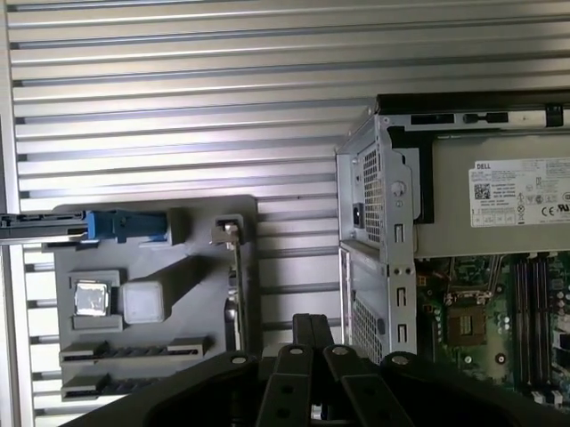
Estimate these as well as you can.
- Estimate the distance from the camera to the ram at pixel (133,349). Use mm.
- Along the camera's viewing axis, the ram at pixel (133,349) is 369 mm out.
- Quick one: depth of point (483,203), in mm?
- From the look of it, point (483,203) is 224 mm from the camera.
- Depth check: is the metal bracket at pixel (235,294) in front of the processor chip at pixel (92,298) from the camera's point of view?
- Yes.
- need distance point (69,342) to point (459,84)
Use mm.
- The actual distance between point (69,342) and point (459,84) is close to 500 mm.
